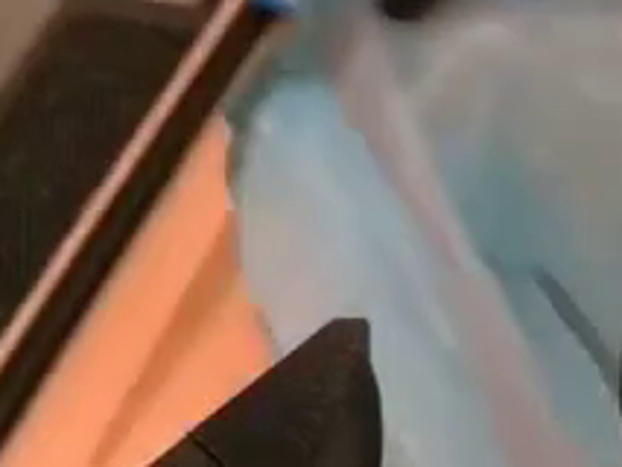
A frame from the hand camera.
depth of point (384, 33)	30.3 cm
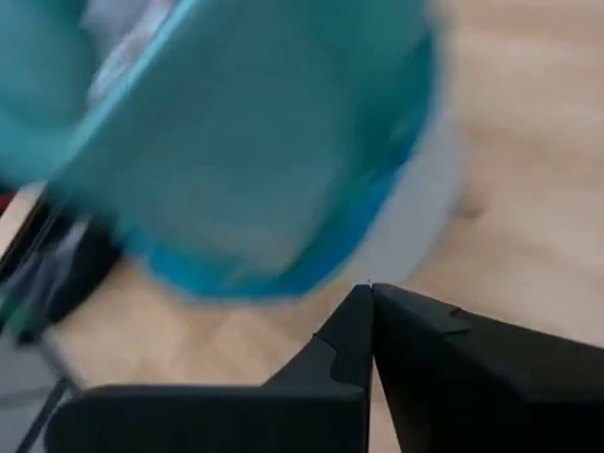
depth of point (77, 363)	51.8 cm
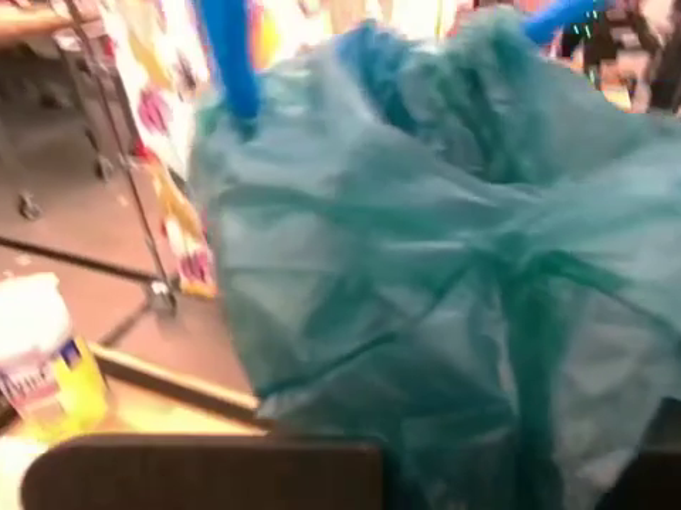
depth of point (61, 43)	293.5 cm
